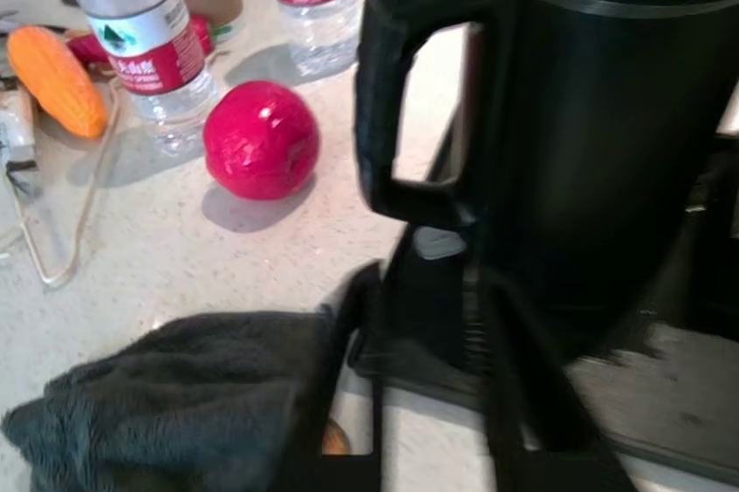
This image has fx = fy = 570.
**Question:** Is the right half of the image free of the black tray at pixel x=735, y=422?
**Answer:** No

**Question:** Assuming x increases rightward, does the black tray at pixel x=735, y=422 have a larger x-coordinate than the image's centre pixel?
**Answer:** Yes

**Question:** If the camera pans steadily, which direction, left or right, makes the dark grey cloth at pixel x=169, y=431 drop out of view soonest?
**Answer:** Right

